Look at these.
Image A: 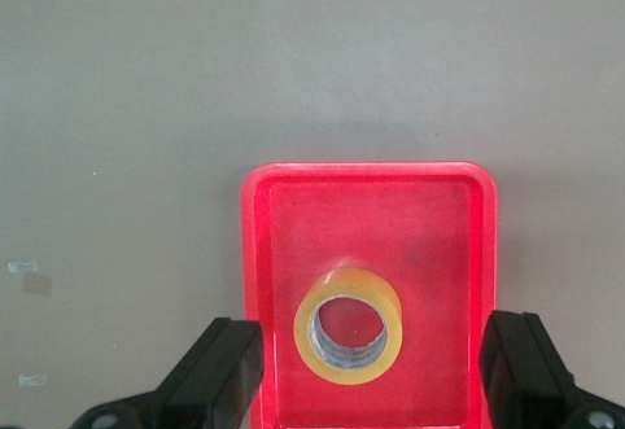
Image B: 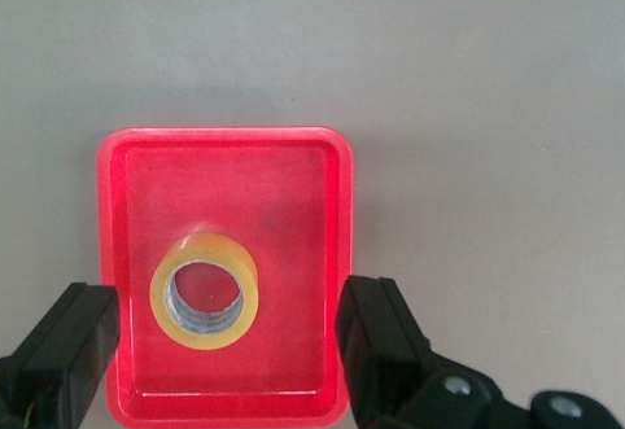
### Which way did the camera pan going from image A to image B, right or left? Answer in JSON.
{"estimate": "right"}

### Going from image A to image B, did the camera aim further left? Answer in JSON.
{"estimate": "no"}

